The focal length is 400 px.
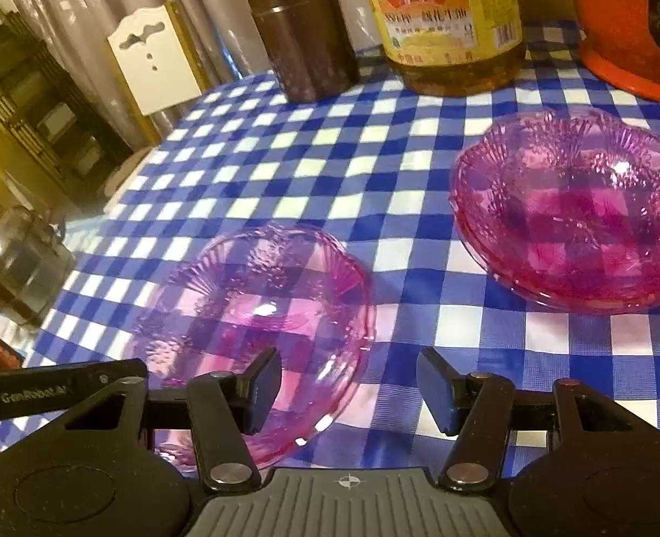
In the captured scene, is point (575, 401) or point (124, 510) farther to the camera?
point (575, 401)

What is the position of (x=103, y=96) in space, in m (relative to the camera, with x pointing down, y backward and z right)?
(-0.918, -1.798, -1.246)

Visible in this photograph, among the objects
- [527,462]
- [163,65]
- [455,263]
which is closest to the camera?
[527,462]

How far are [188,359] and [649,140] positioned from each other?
380 millimetres

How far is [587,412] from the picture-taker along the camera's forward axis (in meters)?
0.074

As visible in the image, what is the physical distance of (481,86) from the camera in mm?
383

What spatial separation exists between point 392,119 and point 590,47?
0.268m

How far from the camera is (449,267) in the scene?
26.6cm

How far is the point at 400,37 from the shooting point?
0.371 m

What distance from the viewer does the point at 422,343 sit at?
0.784 ft

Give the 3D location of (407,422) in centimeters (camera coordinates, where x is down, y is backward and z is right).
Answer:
(8.6, -21.0, 4.2)

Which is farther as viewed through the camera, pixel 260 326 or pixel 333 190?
pixel 333 190

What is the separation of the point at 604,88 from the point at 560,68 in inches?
2.68

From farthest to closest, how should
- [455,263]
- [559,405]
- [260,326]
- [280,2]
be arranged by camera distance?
[280,2] → [260,326] → [455,263] → [559,405]

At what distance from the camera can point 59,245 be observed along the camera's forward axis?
34.23 inches

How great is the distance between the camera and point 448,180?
1.057 ft

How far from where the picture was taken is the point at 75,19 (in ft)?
4.521

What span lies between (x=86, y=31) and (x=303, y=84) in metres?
1.751

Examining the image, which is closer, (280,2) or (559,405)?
(559,405)

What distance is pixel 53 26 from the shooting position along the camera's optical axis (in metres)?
1.427

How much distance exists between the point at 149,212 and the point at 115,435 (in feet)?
1.452

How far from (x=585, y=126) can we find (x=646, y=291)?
0.149 metres

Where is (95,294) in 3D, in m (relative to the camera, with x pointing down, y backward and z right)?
(0.030, -0.386, -0.256)
